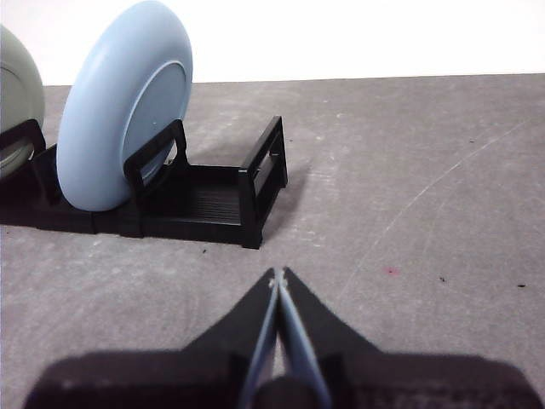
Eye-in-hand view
Quick one: depth of point <11, 111>? Give it in cm. Number only. Answer: 42.9
Can you tell me which is farther away, point <287, 383> or point <169, 54>? Answer: point <169, 54>
depth from camera for point <127, 287>
Give it in cm. Number only. Answer: 31.3
